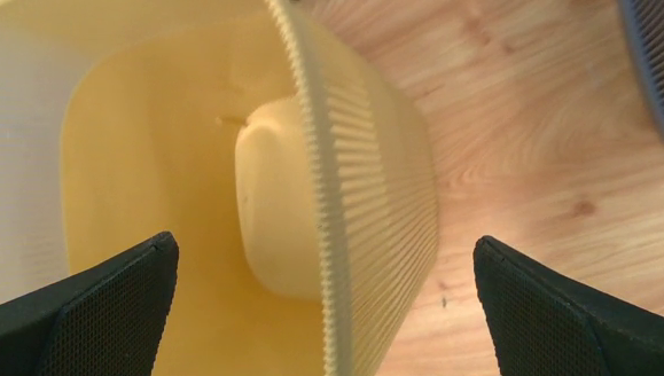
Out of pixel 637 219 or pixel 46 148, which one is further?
pixel 637 219

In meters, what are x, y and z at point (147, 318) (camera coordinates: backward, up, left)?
(-0.122, -0.032, 0.046)

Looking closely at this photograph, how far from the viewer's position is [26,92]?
0.29 meters

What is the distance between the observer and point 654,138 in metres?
0.37

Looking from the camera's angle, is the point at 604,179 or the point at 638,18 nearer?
the point at 638,18

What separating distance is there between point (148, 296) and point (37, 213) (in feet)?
0.73

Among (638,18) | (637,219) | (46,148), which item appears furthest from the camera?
(637,219)

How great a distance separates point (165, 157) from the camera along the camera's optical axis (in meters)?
0.39

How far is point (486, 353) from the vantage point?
42.6cm

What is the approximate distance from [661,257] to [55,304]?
1.353ft

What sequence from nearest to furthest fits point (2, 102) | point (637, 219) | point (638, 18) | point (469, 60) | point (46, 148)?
point (2, 102) → point (46, 148) → point (638, 18) → point (637, 219) → point (469, 60)

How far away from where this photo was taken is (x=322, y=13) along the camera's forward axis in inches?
18.27

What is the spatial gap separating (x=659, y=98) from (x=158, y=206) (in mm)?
378

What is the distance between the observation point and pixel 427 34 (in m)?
0.43

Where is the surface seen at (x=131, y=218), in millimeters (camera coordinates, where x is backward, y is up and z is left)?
(-361, -22, 147)

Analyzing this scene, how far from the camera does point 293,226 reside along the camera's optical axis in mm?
469

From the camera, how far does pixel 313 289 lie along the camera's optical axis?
1.524 feet

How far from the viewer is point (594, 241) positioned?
0.39 metres

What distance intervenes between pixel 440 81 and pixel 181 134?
0.735 ft

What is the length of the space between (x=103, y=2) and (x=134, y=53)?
0.07m

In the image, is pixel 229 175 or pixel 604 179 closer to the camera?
pixel 604 179

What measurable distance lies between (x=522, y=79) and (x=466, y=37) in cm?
5.9

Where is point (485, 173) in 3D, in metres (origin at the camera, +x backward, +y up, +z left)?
(-0.417, 0.012, -0.129)
